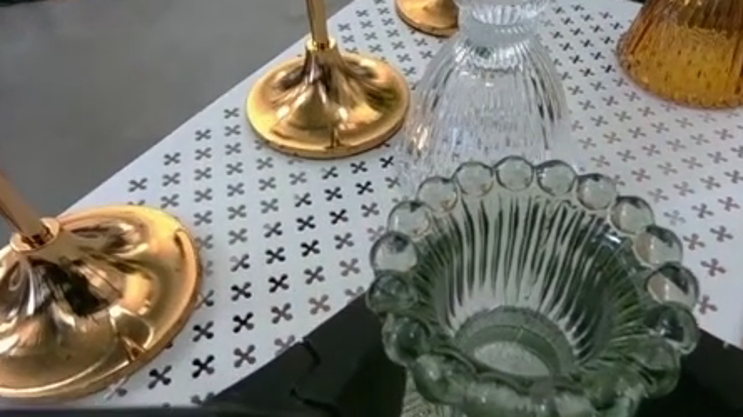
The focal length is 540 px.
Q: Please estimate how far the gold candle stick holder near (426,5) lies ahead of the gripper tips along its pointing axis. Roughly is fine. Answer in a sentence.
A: Counting only the direction the gripper points, the gold candle stick holder near (426,5) is ahead of the jaw tips by 20 centimeters.
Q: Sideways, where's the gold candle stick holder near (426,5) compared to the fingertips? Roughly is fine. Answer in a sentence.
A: The sideways correction needed to align the end effector with the gold candle stick holder near (426,5) is 2 centimeters left.
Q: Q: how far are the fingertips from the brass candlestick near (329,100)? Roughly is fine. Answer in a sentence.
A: From the end effector fingertips to the brass candlestick near (329,100) it is 13 centimeters.
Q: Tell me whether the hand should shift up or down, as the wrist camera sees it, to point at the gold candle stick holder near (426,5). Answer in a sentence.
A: Per the wrist feed, pointing the jaws at the gold candle stick holder near (426,5) needs a move up.
